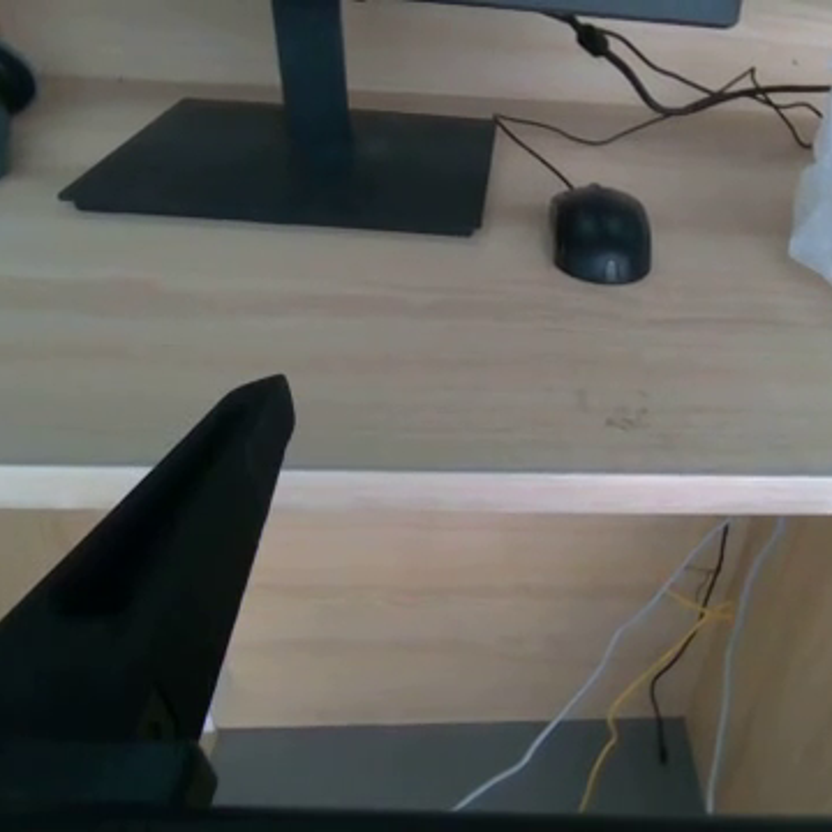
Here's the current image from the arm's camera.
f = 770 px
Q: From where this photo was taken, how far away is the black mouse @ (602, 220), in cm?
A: 39 centimeters.
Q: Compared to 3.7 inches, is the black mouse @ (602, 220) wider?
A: No.
